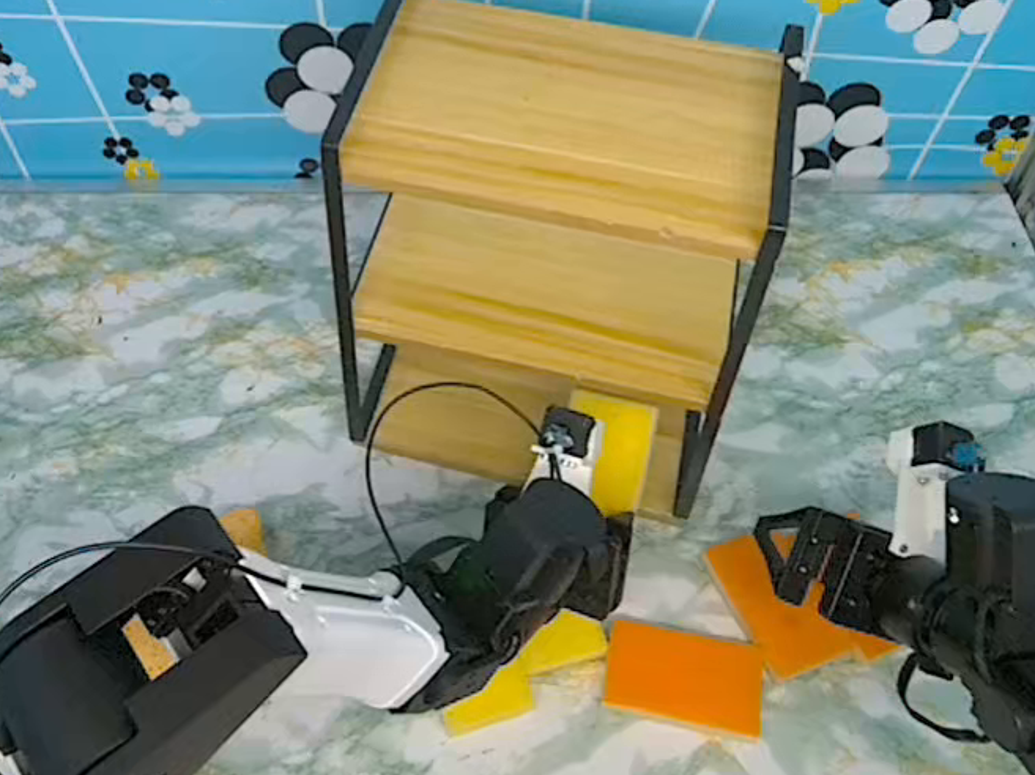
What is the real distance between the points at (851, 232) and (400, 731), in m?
0.686
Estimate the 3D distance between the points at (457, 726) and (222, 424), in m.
0.341
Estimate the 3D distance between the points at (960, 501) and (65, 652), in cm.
49.3
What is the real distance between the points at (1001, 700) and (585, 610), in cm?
29.2
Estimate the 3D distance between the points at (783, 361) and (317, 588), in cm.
65.0
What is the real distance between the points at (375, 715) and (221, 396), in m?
0.327
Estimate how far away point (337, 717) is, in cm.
88.2
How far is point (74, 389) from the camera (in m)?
1.074
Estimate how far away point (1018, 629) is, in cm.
63.9
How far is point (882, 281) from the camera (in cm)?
115.3
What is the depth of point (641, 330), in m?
0.887
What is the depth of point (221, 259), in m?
1.176
